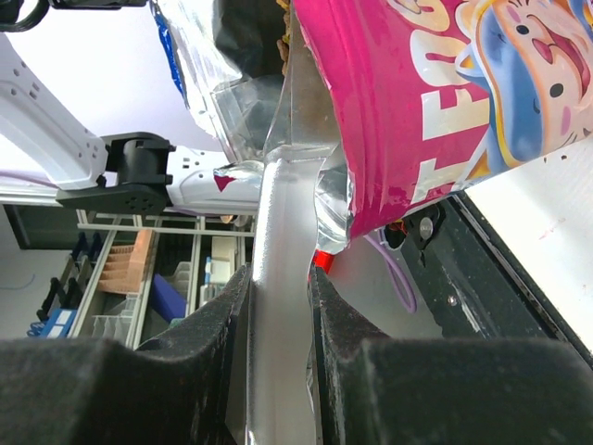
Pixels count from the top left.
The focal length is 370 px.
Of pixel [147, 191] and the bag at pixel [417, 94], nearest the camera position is the bag at pixel [417, 94].
